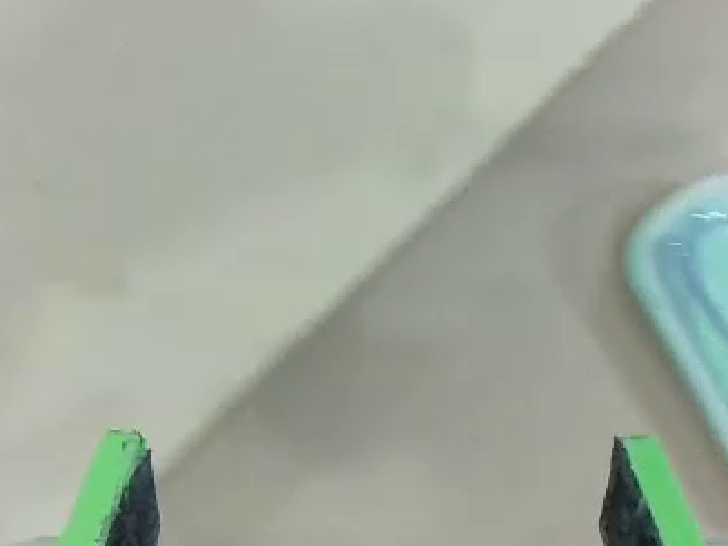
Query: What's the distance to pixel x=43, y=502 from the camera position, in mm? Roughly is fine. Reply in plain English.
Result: Pixel x=43, y=502 is at a depth of 205 millimetres.
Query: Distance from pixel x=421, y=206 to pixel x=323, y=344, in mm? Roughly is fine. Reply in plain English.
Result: The direct distance between pixel x=323, y=344 and pixel x=421, y=206 works out to 63 millimetres.
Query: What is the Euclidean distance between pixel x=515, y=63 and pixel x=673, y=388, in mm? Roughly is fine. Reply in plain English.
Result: Pixel x=673, y=388 lies at a distance from pixel x=515, y=63 of about 153 millimetres.
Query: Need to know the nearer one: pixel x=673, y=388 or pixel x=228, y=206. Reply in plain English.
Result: Looking at pixel x=673, y=388 and pixel x=228, y=206, what sits nearer the lens is pixel x=228, y=206.
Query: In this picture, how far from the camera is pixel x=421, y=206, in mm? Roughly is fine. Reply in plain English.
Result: Pixel x=421, y=206 sits 236 millimetres from the camera.
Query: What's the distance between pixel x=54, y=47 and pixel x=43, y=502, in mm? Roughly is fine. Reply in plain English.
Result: The estimated distance from pixel x=43, y=502 to pixel x=54, y=47 is 122 millimetres.
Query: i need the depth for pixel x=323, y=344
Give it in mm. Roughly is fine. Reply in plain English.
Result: The distance from the camera to pixel x=323, y=344 comes out to 270 millimetres.
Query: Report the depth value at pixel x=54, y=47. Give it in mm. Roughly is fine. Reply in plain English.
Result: From the look of it, pixel x=54, y=47 is 162 millimetres from the camera.
